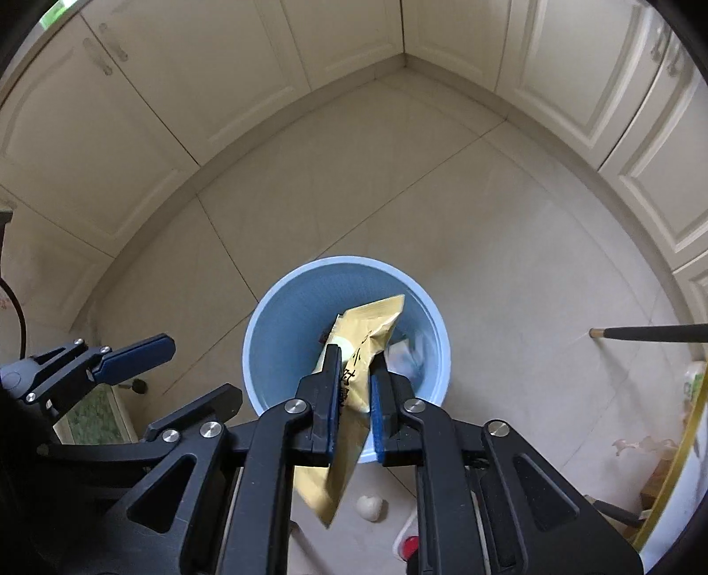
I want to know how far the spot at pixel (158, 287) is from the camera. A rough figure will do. In this image, the depth of the spot at pixel (158, 287) is roughly 63 cm.
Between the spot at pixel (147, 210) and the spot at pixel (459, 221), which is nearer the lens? Depth-wise, of the spot at pixel (459, 221) and the spot at pixel (147, 210), the nearer is the spot at pixel (459, 221).
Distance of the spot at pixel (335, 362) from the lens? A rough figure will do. Along the camera's viewing axis, the spot at pixel (335, 362) is 11 cm out.
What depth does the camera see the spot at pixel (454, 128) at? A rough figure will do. In camera coordinates, the spot at pixel (454, 128) has a depth of 65 cm.
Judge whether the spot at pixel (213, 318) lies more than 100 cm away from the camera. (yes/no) no
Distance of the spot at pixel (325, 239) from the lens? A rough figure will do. The z-distance from the camera to the spot at pixel (325, 239) is 59 cm.
